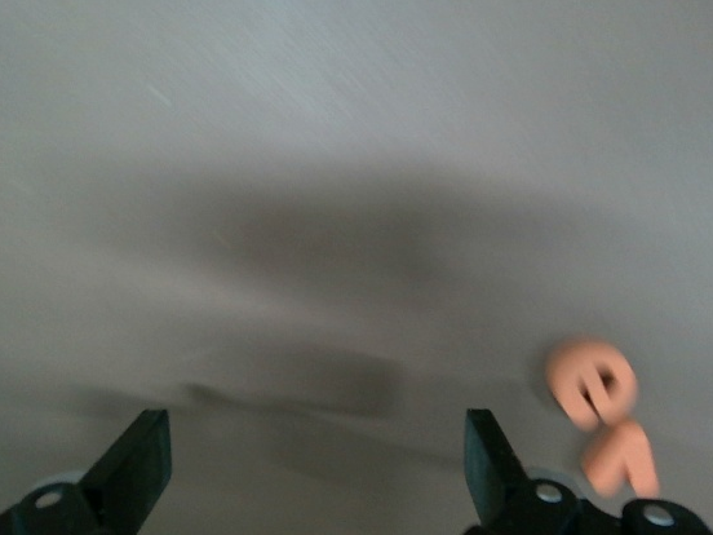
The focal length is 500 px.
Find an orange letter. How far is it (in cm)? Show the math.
Position in the image: (592, 380)
Endpoints: (559, 404), (626, 359)
Apparent span = sqrt((626 - 559)^2 + (404 - 359)^2) = 81 px
True span ≈ 2.5 cm
Depth = focal length * true span / apparent span = 500 * 2.5 / 81 = 15.4 cm
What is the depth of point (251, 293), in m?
0.16
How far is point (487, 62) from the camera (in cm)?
14.9
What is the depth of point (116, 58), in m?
0.15
